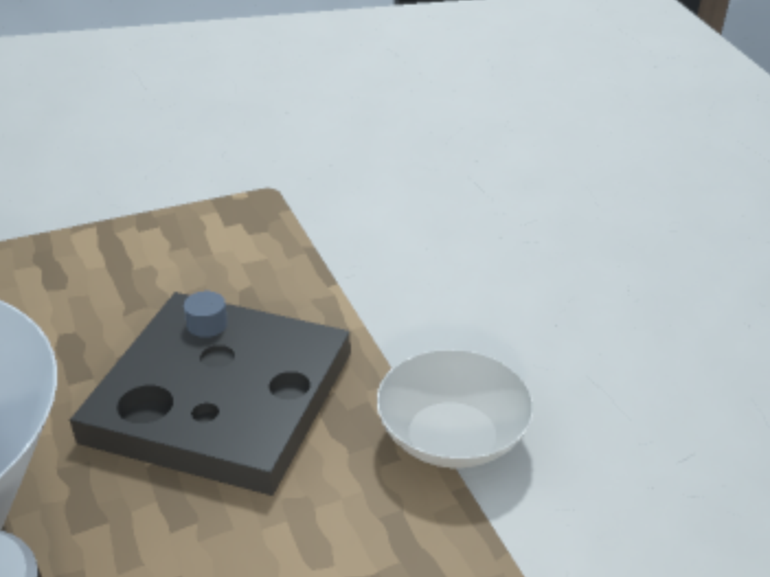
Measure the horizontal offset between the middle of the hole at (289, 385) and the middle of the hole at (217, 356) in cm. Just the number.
6.2
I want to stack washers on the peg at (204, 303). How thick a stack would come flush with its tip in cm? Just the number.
2.0
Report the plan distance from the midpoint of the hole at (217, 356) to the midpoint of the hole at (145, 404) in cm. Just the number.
6.6
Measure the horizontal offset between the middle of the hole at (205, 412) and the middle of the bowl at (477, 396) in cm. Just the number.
17.0
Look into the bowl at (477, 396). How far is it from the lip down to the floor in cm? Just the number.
3.2
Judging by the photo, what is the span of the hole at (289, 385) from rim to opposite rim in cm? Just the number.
2.9
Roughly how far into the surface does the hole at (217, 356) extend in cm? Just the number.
0.6
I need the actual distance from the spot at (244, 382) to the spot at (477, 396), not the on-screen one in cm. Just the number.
16.6
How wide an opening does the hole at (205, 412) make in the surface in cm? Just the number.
1.9
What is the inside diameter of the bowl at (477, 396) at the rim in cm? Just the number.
10.4
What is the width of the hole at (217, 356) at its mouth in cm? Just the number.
2.5
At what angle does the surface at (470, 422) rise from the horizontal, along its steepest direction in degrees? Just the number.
0
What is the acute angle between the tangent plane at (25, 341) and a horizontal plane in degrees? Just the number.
64
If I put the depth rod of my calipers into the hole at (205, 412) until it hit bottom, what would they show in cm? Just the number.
1.0
